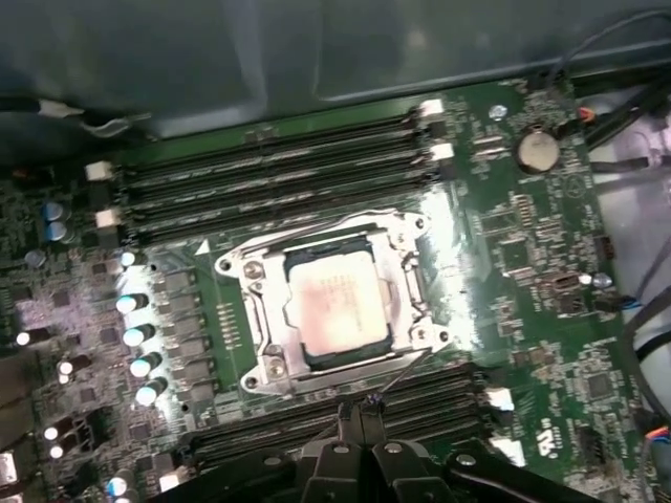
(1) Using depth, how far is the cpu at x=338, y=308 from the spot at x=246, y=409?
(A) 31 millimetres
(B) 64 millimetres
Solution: B
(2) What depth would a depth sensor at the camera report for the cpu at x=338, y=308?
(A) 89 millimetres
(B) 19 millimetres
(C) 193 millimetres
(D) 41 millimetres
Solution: C
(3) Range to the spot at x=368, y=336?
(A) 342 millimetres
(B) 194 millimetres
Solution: B
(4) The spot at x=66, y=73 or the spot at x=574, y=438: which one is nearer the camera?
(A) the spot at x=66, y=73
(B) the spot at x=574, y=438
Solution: A
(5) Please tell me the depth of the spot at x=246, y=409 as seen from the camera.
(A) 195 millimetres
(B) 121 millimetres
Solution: A
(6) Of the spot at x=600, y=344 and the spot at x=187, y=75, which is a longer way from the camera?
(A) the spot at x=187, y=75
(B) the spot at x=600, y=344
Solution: B
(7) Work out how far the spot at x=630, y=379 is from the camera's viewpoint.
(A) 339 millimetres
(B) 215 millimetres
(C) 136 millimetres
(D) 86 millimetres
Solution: B
